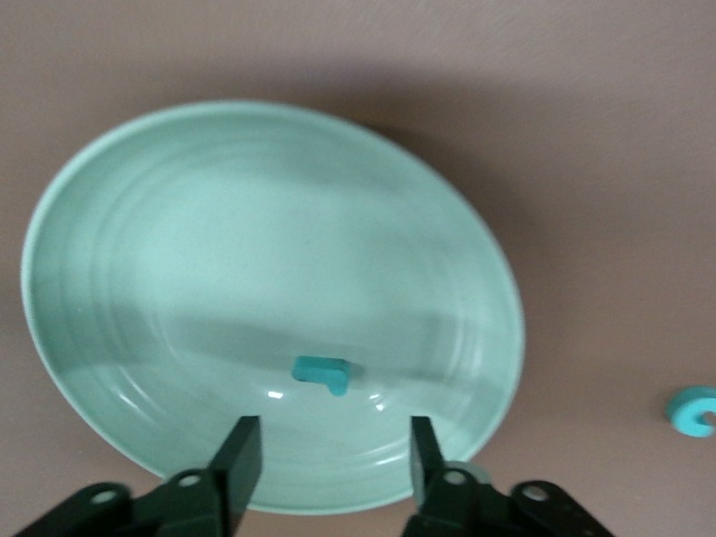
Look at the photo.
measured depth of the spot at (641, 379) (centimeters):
19.9
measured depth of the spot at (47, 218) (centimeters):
15.3
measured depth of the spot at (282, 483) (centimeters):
22.3
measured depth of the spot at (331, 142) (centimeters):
14.4
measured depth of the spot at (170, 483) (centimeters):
11.2
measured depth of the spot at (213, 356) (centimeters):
20.3
